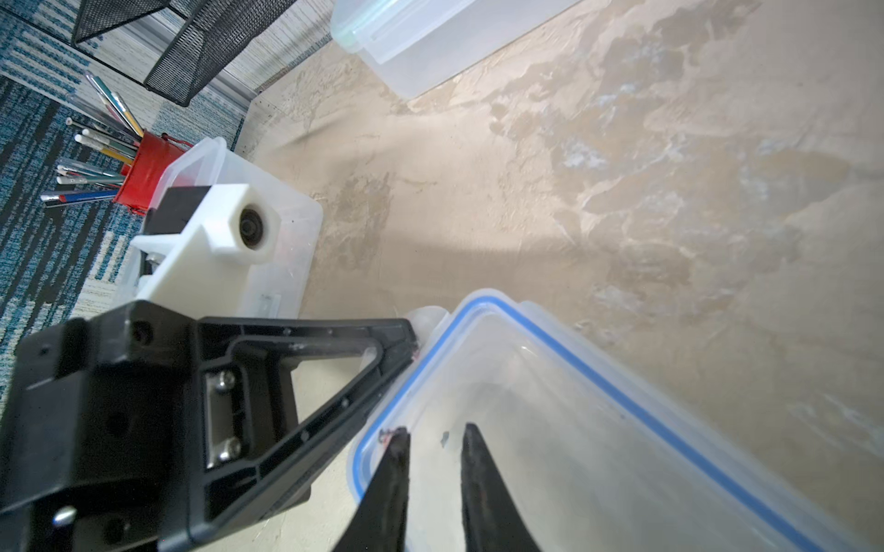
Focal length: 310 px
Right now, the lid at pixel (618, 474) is 7.6 centimeters from the gripper tips.
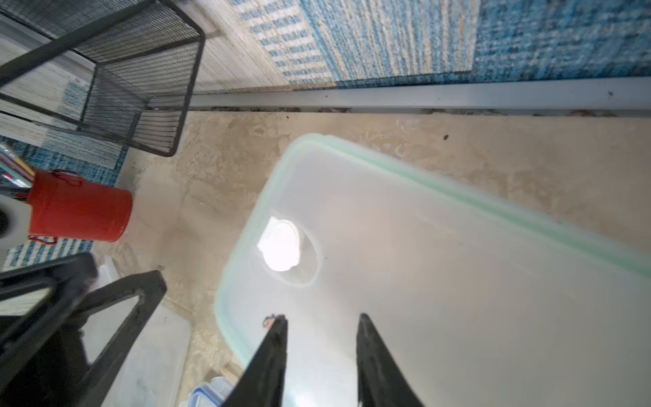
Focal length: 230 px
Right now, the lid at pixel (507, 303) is 12.5 centimeters from the gripper tips.
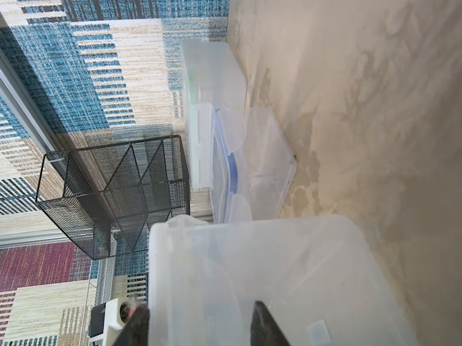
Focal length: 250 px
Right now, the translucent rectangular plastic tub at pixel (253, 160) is 11.9 centimeters from the gripper tips.
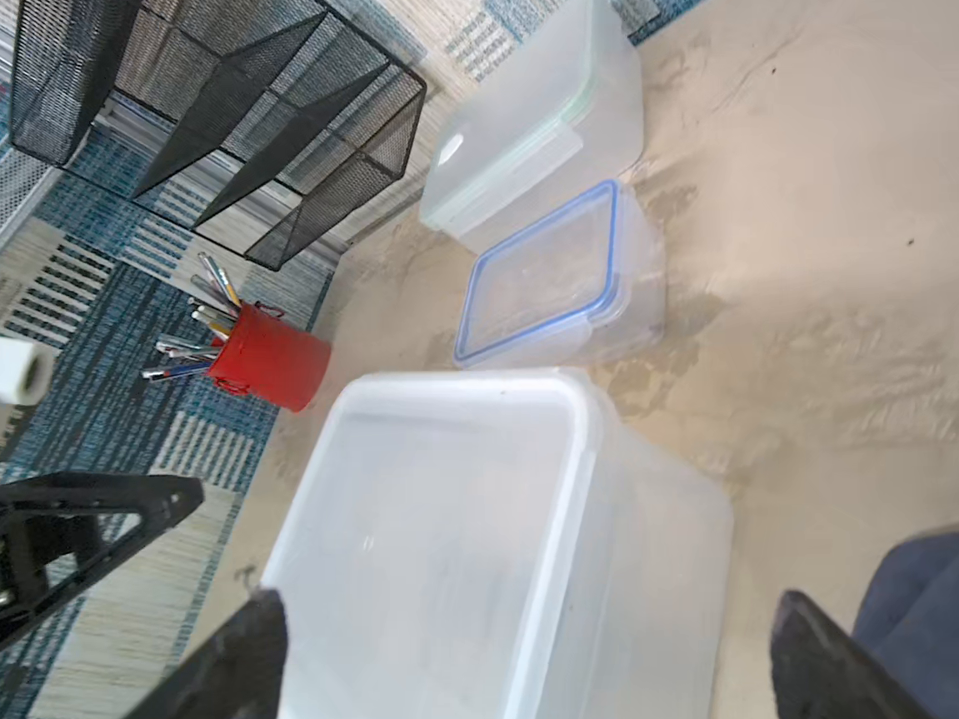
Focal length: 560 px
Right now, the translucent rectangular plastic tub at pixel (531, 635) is 7.5 centimeters from the gripper tips.
